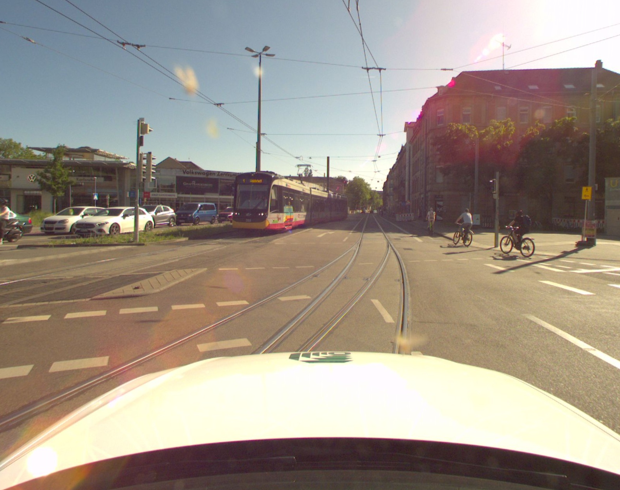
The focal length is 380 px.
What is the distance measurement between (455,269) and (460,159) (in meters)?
29.5

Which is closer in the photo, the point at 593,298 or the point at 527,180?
the point at 593,298

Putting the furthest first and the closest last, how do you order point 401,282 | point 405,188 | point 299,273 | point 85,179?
1. point 405,188
2. point 85,179
3. point 299,273
4. point 401,282

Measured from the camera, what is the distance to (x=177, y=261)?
11443 mm

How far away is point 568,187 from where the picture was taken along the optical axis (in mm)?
43094

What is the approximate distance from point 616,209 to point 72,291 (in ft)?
103

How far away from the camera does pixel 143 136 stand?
566 inches

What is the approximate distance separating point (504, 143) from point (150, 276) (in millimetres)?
39781

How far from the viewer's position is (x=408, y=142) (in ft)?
231

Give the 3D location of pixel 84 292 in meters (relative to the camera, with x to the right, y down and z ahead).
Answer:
(-4.19, 0.85, 7.20)

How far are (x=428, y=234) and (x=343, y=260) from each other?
1662cm

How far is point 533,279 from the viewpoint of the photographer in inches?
360

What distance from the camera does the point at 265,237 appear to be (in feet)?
68.3

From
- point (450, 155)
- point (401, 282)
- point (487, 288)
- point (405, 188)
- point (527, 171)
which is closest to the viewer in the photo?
point (487, 288)

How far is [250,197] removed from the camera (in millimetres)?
22082

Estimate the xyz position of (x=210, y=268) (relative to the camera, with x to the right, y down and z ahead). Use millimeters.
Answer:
(-2616, 575, 10055)

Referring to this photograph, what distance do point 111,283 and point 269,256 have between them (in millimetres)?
5128

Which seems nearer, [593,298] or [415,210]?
[593,298]

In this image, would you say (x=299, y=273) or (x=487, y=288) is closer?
(x=487, y=288)

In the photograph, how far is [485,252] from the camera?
1576 cm

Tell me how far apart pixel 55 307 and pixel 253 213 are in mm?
14001

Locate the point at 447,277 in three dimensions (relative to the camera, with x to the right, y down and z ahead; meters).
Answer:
(3.39, 0.76, 9.36)

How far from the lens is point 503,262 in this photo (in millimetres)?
12527
